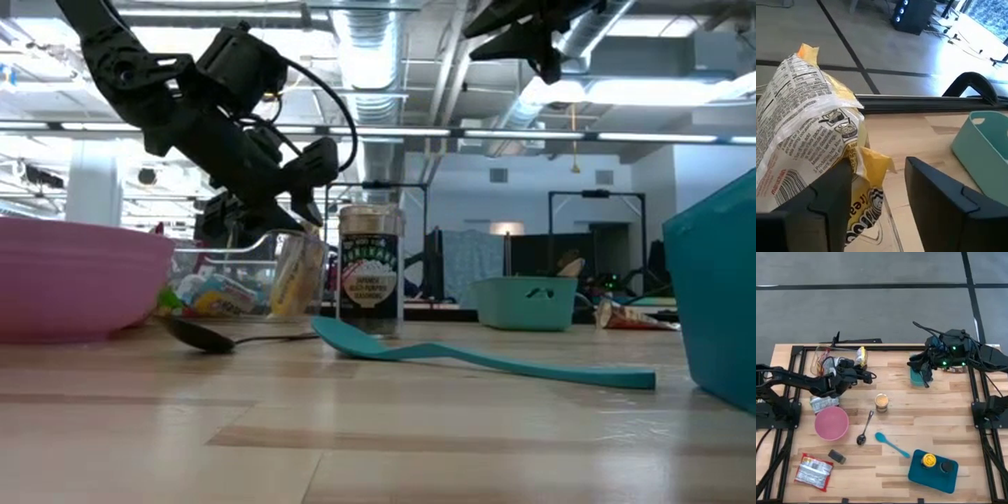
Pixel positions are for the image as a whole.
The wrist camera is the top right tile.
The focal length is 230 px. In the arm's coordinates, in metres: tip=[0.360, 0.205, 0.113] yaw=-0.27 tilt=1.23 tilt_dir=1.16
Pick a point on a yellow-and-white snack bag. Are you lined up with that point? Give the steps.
Yellow-and-white snack bag: pixel (807, 133)
Spot straight below the gripper: (882, 167)
Error right in the image: about -0.038 m
Error up in the image: about 0.003 m
Image right, in the arm's axes = (cos(yaw), sin(yaw)) = (cos(-0.27), sin(-0.27)) = (0.964, -0.267)
Image up, in the arm's axes = (-sin(yaw), cos(yaw)) = (0.267, 0.964)
Move = error right * image right + error up * image up = -0.038 * (0.964, -0.267) + 0.003 * (0.267, 0.964) = (-0.036, 0.013) m
New position = tip + move = (0.360, 0.205) + (-0.036, 0.013) = (0.324, 0.218) m
Distance to move = sqrt((-0.036)^2 + 0.013^2) = 0.038 m
Lined up (within 0.02 m)? 0.038 >= 0.02, so no
